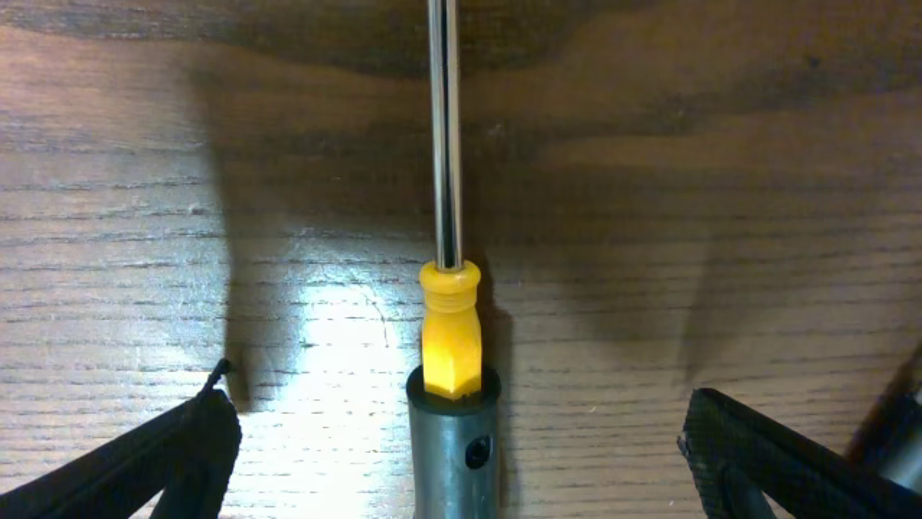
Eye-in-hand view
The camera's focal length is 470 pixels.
What move in the plane perpendicular to the gripper's axis makes the tool tip face the screwdriver located at x=453, y=384 head-on? Use metres.
Answer: 0.000 m left and 0.016 m up
